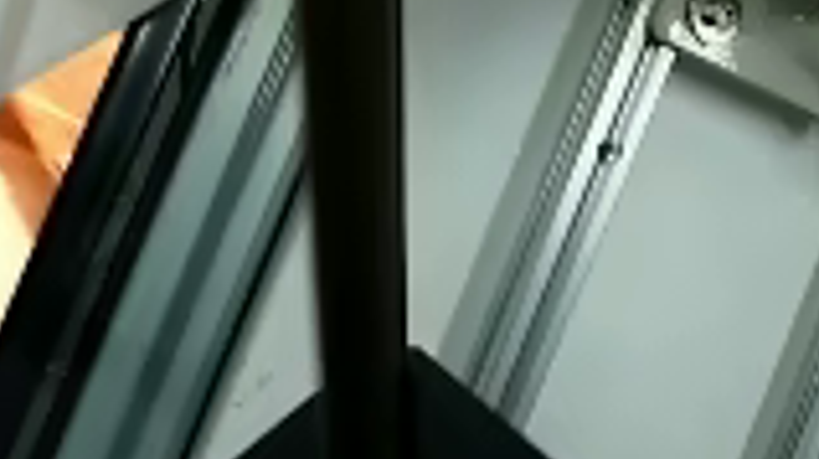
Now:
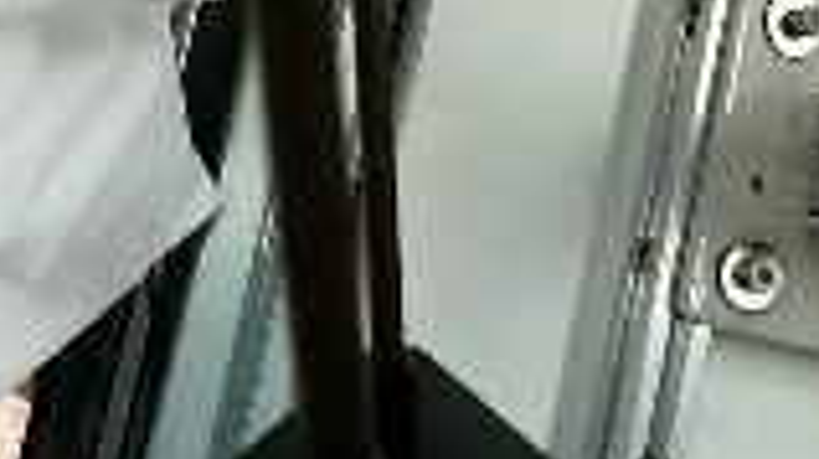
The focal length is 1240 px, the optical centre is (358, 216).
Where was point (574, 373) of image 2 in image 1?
[563, 74]
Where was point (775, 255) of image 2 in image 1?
[736, 2]
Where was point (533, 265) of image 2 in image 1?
out of view
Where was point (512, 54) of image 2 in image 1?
out of view
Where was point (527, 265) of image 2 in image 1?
out of view
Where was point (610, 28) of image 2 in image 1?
out of view
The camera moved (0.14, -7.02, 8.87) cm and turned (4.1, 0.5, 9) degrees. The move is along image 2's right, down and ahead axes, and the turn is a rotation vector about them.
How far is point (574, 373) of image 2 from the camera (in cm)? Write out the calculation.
In image 1: (563, 74)
Lens distortion: small
Without the rotation = (563, 74) rotated by (-4.1, -0.5, -9) degrees = (533, 134)
Shift in y = 134 - 373 = -239 px
Pixels from centre = 134 - 216 = -82 px
Depth = (focal length * move down - pixels from centre * move ahead) / shift = (1240 * (-7.02) - (-82) * 8.87) / (-239) = (-8704.8 - (-727.34)) / (-239) = -7977.46 / (-239) = 33.4 cm
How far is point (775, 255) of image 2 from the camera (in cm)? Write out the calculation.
In image 1: (736, 2)
Lens distortion: small
Without the rotation = (736, 2) rotated by (-4.1, -0.5, -9) degrees = (689, 38)
Shift in y = 38 - 255 = -217 px
Pixels from centre = 38 - 216 = -178 px
Depth = (focal length * move down - pixels from centre * move ahead) / shift = (1240 * (-7.02) - (-178) * 8.87) / (-217) = (-8704.8 - (-1578.86)) / (-217) = -7125.94 / (-217) = 32.8 cm
